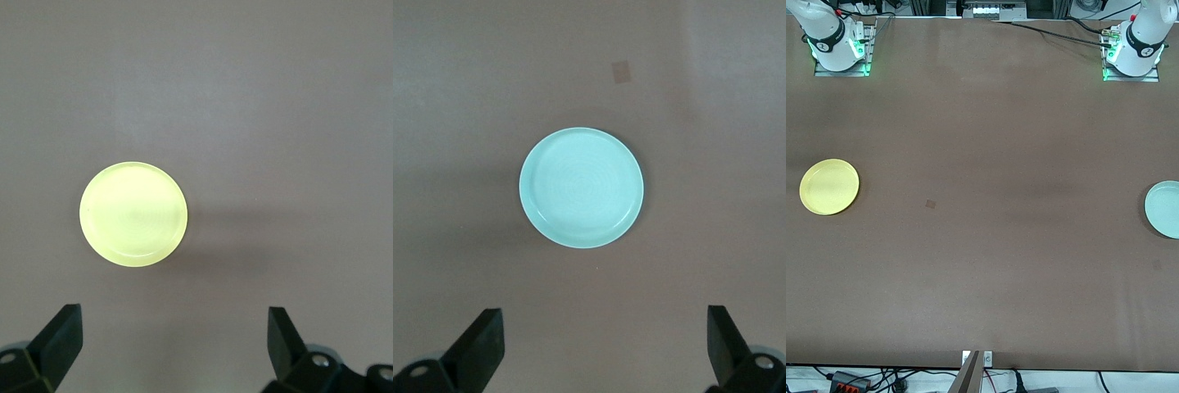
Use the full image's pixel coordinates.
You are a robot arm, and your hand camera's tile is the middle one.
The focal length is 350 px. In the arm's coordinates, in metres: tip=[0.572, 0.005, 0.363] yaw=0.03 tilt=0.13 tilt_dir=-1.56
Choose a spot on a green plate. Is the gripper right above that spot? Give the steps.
Green plate: pixel (581, 187)
Where the gripper would land: (622, 172)
Offset right in the image ≈ -0.062 m
Offset up in the image ≈ -0.022 m
Image right, in the arm's axes = (cos(yaw), sin(yaw)) = (cos(0.03), sin(0.03)) = (1.000, 0.030)
Image up, in the arm's axes = (-sin(yaw), cos(yaw)) = (-0.030, 1.000)
Move = offset right * image right + offset up * image up = -0.062 * (1.000, 0.030) + (-0.022) * (-0.030, 1.000) = (-0.061, -0.024) m
Target = tip + move = (0.572, 0.005) + (-0.061, -0.024) = (0.511, -0.019) m
Distance to move = sqrt((-0.061)^2 + (-0.024)^2) = 0.066 m
Lined up (within 0.02 m)? 0.066 >= 0.02, so no
